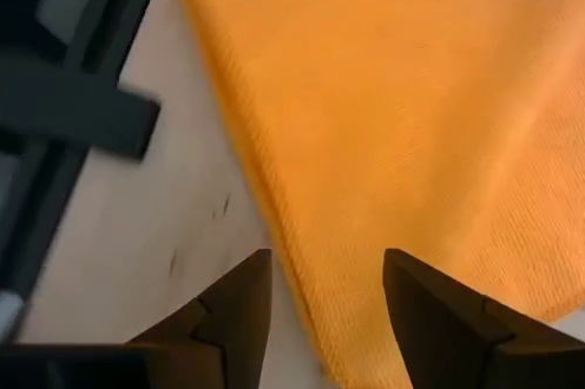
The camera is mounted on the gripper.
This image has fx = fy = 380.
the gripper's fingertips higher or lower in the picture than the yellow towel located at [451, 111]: Lower.
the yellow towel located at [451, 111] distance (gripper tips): 9.6 cm.
